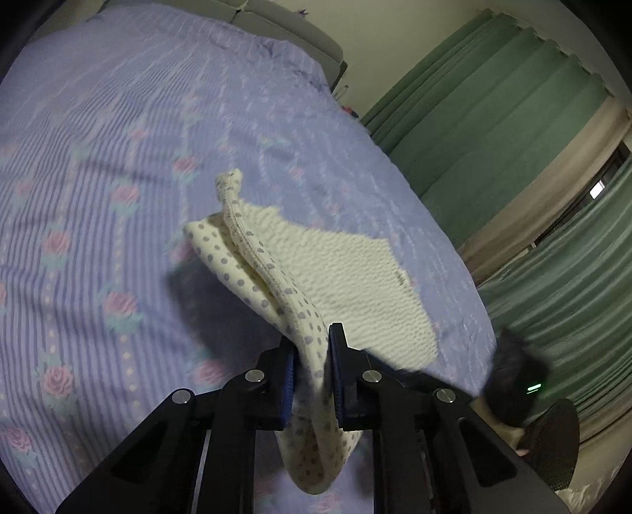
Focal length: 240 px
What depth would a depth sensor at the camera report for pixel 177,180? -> It's roughly 0.177 m from the lens.
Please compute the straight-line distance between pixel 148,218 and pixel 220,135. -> About 0.149 m.
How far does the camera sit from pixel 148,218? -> Pixel 148,218 sits about 0.147 m away.
